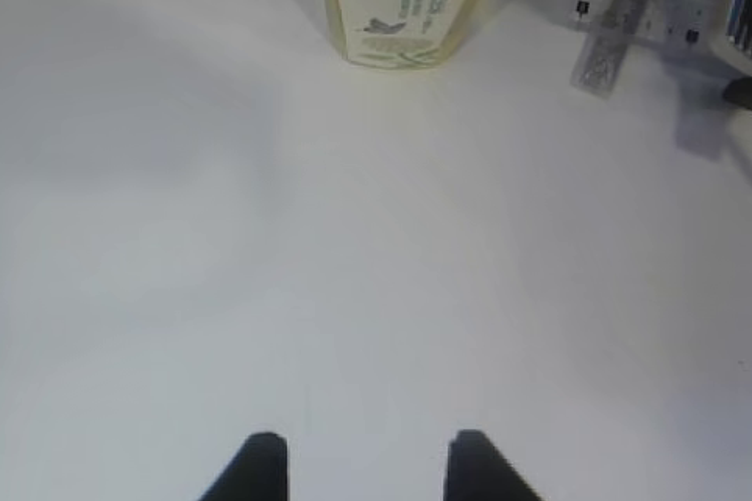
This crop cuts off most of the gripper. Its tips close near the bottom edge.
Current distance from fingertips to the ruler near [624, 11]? around 0.305 m
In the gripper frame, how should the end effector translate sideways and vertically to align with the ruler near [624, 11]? 0.121 m right / 0.062 m up
